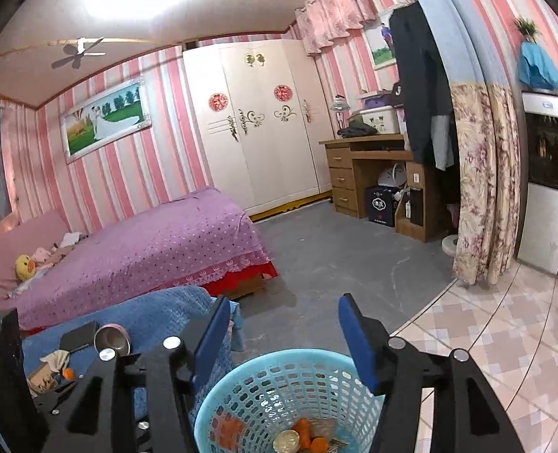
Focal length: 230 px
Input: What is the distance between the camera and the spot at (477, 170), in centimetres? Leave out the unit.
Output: 65.6
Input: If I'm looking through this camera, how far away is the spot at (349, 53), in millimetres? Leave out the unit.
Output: 1916
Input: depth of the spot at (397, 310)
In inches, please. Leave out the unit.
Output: 36.5
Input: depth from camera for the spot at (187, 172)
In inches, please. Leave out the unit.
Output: 109.3
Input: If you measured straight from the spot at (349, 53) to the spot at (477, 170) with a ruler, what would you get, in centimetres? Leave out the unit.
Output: 206.6
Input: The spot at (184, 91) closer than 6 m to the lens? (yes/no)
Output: Yes.
